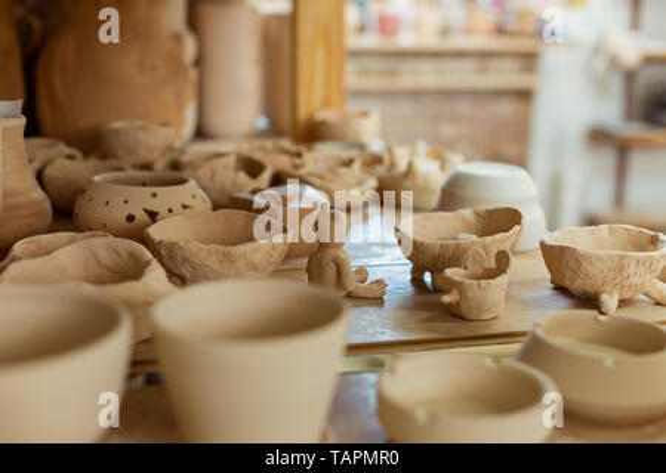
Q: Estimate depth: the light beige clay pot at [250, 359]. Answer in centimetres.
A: I'd estimate 75 centimetres.
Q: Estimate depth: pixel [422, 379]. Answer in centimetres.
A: I'd estimate 86 centimetres.
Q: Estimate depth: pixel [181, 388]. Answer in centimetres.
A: I'd estimate 78 centimetres.
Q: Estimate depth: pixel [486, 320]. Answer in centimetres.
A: I'd estimate 105 centimetres.
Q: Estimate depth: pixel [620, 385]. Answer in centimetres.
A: I'd estimate 85 centimetres.
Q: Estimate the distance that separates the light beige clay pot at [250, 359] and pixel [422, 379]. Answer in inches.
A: Straight line: 6 inches.
